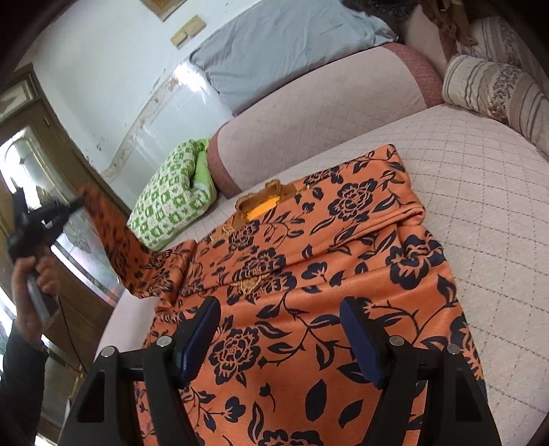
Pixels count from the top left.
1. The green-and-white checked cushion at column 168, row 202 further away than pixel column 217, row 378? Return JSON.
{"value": true}
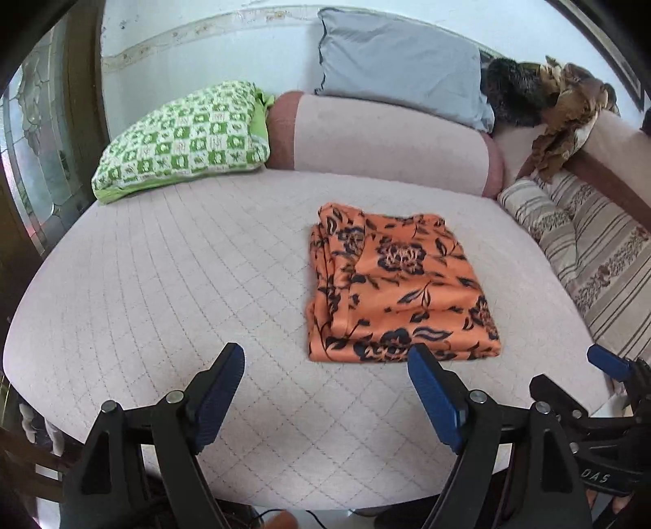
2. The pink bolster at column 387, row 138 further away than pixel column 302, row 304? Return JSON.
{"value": true}
